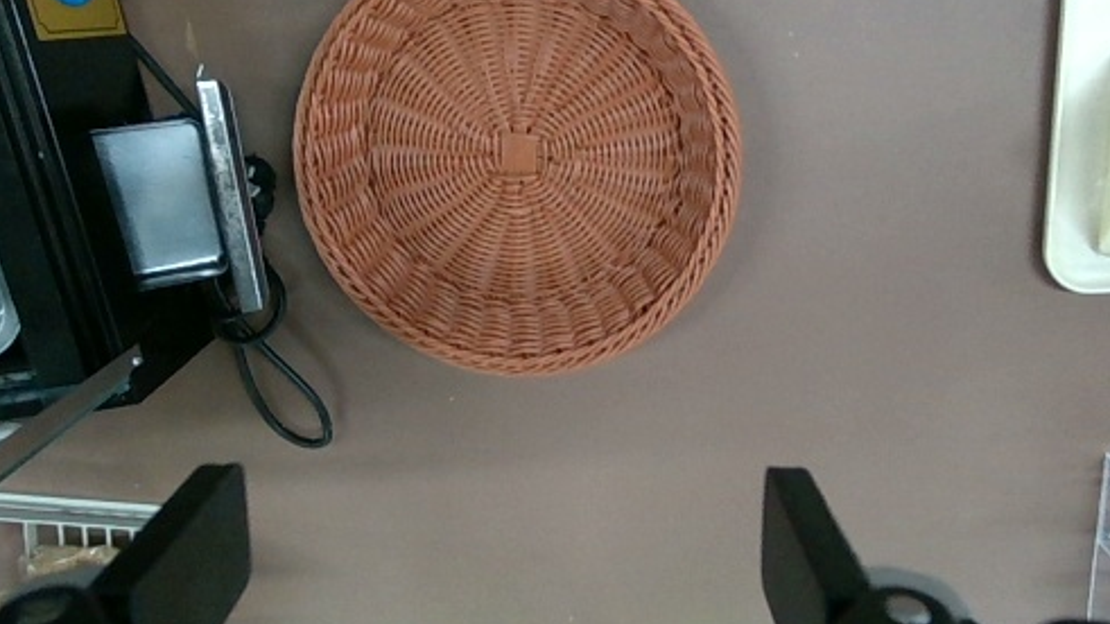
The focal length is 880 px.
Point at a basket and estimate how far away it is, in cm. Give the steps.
Position in the image: (518, 150)
Edge pixels: (297, 153), (740, 153)
Size in pixels = 740 - 297 = 443 px
Real size ≈ 28.8 cm
Depth = focal length * real size / size in pixels = 880 * 28.8 / 443 = 57.2 cm
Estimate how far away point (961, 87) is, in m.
0.601
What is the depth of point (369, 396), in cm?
67.3
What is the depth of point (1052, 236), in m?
0.617
